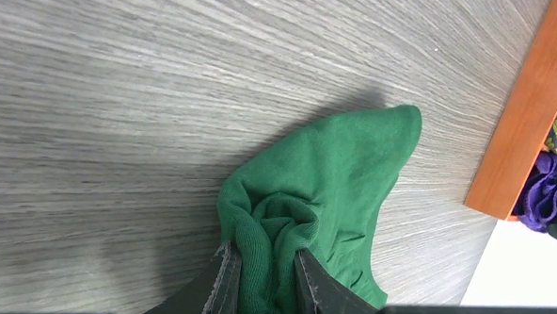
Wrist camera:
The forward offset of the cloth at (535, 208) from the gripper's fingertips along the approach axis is 19.2 centimeters.
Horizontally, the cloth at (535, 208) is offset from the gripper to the right.
